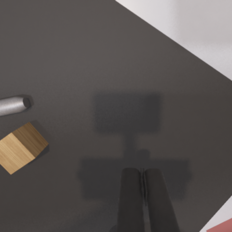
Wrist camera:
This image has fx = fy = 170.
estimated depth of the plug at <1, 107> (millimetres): 168
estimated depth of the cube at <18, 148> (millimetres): 163
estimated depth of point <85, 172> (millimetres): 203
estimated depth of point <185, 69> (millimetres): 167
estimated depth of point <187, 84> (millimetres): 171
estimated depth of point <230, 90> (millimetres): 171
